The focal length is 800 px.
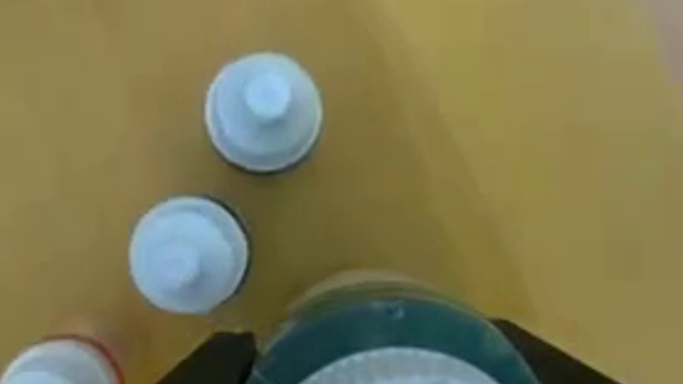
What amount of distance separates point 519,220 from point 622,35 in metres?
0.041

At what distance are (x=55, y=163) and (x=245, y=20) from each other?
0.045 m

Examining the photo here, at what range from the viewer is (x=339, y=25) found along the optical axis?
0.503ft

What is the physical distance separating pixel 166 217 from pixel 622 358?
0.094 metres

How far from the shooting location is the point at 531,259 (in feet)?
0.512

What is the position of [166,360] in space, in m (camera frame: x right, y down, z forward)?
(-0.034, 0.032, 0.150)

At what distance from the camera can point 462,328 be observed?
7.7 centimetres

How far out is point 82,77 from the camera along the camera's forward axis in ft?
0.488

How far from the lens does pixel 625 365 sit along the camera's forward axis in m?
0.158

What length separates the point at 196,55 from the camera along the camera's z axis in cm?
15.1

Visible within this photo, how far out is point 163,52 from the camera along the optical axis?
0.150 m

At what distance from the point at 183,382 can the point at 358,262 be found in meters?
0.075

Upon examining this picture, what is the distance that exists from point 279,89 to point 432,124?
4.8 centimetres

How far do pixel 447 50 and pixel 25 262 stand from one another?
0.090 metres

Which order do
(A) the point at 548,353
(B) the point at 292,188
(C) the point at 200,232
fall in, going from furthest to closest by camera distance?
1. (B) the point at 292,188
2. (C) the point at 200,232
3. (A) the point at 548,353

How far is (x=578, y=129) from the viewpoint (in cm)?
15.8

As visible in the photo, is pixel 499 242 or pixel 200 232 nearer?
pixel 200 232

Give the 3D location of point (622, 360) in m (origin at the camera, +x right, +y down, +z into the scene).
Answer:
(0.054, 0.033, 0.158)

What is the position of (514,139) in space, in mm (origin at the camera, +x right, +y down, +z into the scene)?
(33, -10, 156)

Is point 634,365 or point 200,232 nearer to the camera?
point 200,232

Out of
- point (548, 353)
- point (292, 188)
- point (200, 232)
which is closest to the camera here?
point (548, 353)

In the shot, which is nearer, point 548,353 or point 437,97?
point 548,353

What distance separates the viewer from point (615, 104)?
15.9 cm
